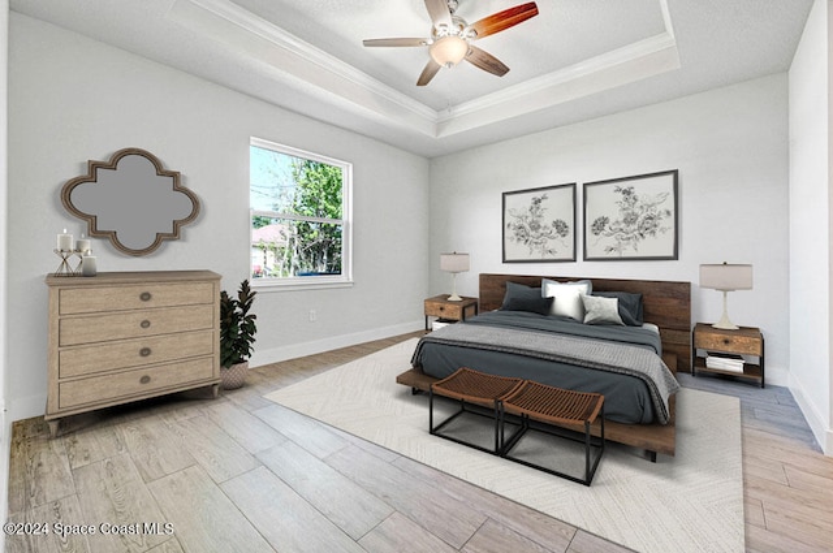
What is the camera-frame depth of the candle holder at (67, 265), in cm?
258.4
